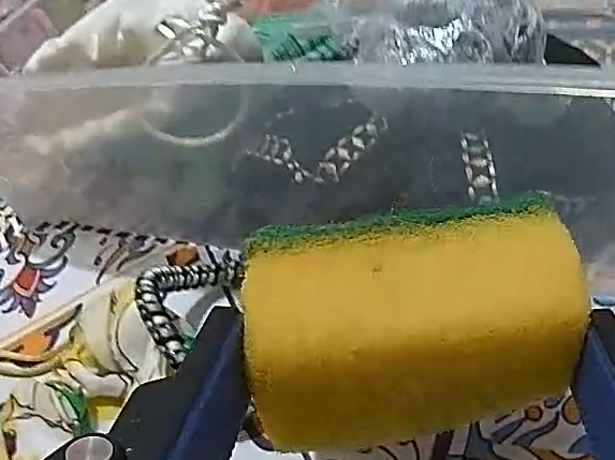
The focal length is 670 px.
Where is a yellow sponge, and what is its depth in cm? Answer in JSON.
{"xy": [411, 327], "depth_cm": 10.9}
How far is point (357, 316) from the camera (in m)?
0.110
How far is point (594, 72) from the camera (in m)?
0.122
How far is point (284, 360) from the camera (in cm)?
10.8
